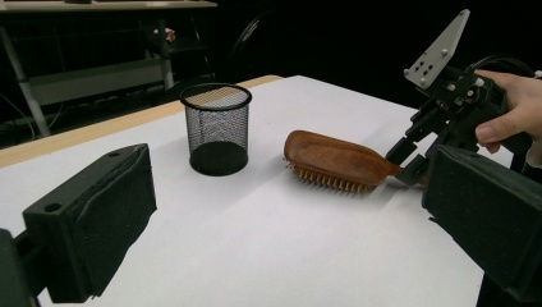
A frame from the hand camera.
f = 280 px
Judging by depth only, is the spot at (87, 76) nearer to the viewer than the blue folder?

no blue folder in view

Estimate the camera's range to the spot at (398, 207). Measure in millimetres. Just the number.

338

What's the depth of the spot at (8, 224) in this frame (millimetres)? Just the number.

283

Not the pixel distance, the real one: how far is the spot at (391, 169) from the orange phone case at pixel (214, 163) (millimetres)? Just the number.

orange phone case not found

